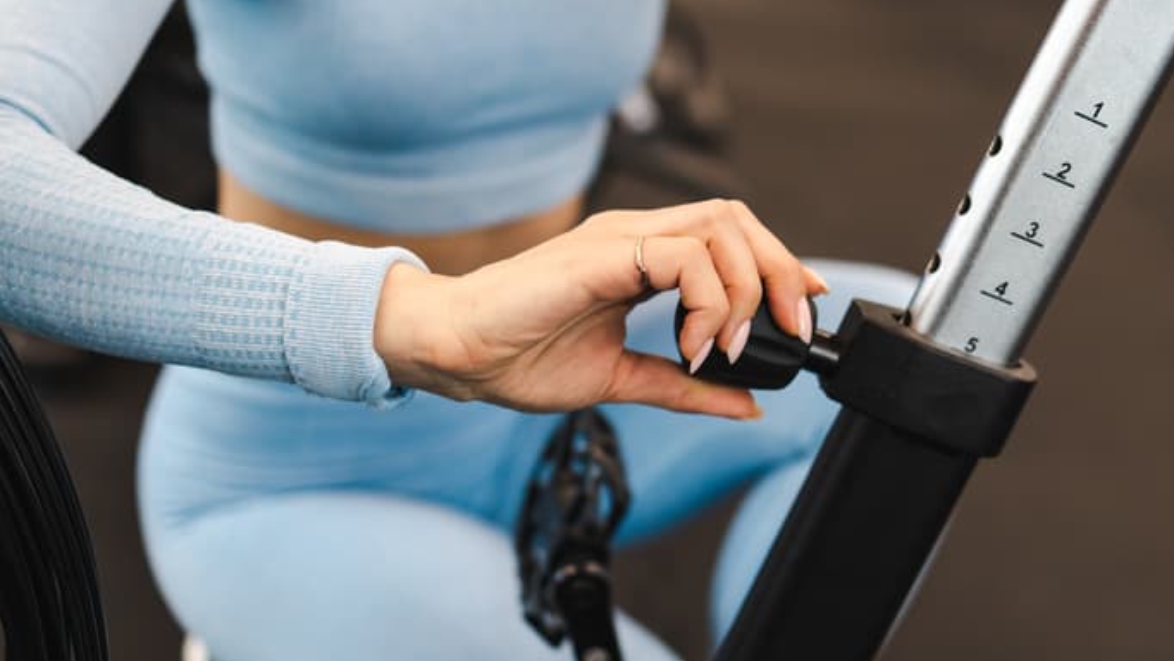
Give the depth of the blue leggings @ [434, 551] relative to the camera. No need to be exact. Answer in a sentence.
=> The estimated depth of the blue leggings @ [434, 551] from the camera is 152 centimetres.
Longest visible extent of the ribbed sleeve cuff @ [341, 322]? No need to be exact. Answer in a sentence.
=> Measured along its longest side, the ribbed sleeve cuff @ [341, 322] is about 7 centimetres.
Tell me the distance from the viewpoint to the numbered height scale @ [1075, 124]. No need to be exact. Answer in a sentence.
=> The camera is separated from the numbered height scale @ [1075, 124] by 110 centimetres.
